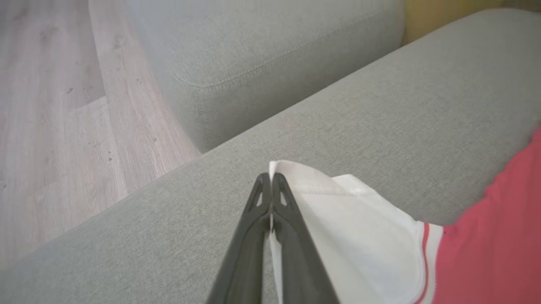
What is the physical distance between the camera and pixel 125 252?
194mm

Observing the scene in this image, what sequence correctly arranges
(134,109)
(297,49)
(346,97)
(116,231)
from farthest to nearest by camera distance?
1. (134,109)
2. (297,49)
3. (346,97)
4. (116,231)

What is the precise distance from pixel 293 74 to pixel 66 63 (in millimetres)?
1228

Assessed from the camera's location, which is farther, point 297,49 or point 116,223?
point 297,49

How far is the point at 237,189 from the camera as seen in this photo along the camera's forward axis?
0.213m

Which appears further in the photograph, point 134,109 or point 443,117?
point 134,109

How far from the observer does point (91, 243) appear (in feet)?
0.692

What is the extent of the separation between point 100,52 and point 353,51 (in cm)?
118.7

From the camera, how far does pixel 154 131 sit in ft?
2.364

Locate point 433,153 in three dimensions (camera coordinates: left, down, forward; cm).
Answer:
(-16.5, -0.7, 20.4)

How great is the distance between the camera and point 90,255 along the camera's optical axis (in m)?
0.201

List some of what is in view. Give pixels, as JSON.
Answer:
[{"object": "white sleeve", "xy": [351, 228]}]

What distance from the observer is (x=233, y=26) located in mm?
369

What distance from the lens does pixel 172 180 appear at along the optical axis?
0.246 m

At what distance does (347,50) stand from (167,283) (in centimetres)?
47.5

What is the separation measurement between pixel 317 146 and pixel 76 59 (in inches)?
52.89

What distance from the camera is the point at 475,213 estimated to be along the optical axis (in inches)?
6.27

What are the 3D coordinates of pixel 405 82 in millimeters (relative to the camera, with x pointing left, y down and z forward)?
(-177, -102, 264)
